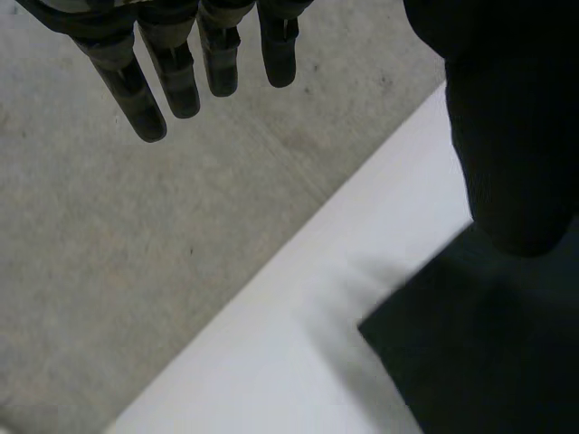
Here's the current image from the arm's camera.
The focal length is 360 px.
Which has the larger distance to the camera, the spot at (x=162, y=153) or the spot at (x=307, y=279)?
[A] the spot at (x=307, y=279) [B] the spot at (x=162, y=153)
B
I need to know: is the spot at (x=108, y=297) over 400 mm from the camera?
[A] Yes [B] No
A
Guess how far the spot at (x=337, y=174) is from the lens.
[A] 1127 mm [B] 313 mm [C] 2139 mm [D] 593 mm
D
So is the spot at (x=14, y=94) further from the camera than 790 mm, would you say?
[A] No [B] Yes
A
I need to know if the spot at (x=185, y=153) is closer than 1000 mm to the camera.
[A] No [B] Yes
B
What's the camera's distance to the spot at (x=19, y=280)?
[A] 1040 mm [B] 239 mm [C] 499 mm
C
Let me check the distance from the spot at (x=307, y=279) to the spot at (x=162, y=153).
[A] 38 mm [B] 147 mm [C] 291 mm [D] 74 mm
C
